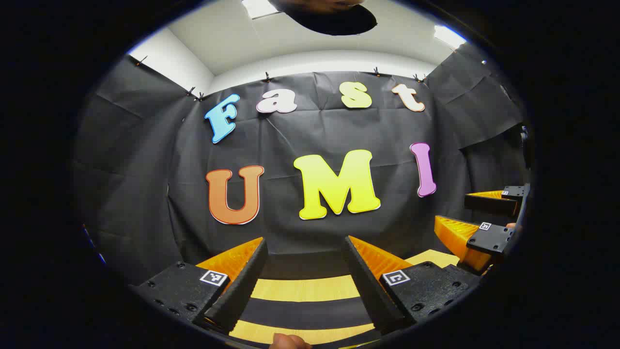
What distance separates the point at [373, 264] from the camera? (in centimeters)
8.7
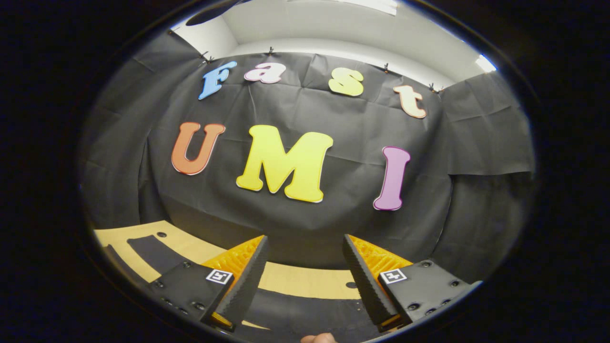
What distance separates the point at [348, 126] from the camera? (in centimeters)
70.1
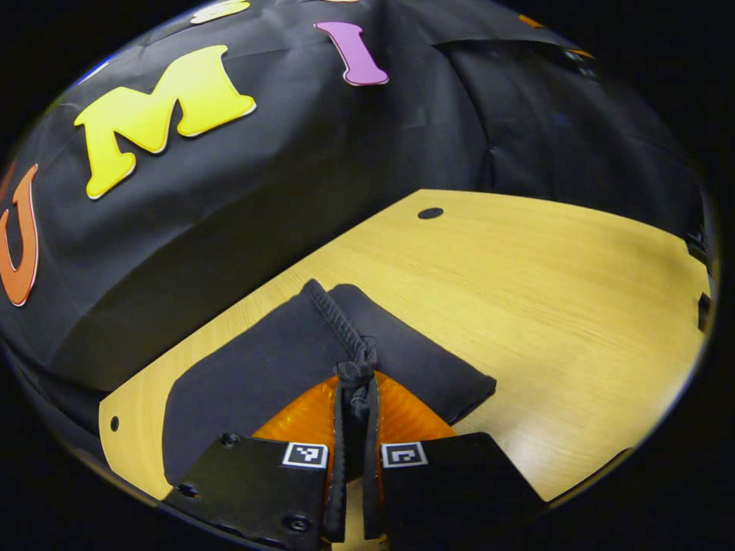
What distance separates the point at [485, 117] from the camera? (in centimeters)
57.0
